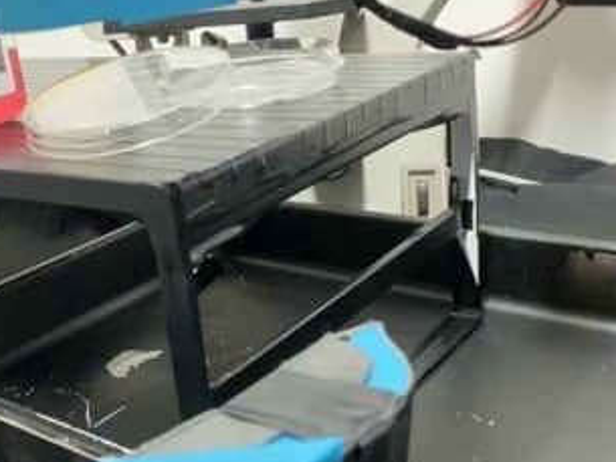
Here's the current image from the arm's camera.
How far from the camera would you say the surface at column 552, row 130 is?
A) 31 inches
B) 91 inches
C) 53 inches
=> A
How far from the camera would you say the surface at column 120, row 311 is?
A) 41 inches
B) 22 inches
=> B
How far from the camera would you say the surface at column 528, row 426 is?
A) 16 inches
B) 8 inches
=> A
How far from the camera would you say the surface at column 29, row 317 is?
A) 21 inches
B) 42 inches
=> A
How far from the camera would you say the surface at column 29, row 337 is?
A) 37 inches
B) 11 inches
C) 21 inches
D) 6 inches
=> C
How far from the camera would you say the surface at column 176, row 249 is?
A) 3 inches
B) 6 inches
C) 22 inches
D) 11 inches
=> D
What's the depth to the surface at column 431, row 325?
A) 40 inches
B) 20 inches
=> B
